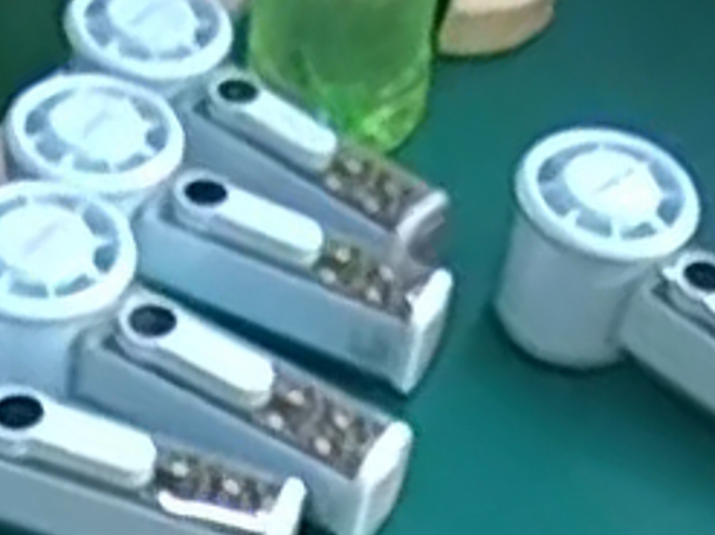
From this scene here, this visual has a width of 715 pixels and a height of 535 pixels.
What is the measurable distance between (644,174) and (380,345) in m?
0.10

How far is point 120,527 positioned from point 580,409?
0.17 metres

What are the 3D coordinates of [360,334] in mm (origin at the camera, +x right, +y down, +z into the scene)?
(1, 21, 584)

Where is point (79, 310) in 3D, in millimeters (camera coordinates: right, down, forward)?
(-83, 13, 550)

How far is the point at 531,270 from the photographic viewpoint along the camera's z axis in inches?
23.71

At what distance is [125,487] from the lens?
0.51 metres

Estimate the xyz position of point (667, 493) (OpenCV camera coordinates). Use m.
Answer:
(0.097, 0.071, 0.585)

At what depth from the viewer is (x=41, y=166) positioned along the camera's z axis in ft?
1.91

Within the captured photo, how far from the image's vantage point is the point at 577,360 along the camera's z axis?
60.5 centimetres

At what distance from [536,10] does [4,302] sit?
29.7 cm

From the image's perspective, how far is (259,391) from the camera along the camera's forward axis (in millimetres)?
541

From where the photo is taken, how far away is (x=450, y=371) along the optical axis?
23.82 inches

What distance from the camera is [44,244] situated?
1.806 ft

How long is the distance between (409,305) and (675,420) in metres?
0.09

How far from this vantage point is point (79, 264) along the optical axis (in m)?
0.55

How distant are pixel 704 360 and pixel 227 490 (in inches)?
6.27

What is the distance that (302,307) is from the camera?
58.6cm
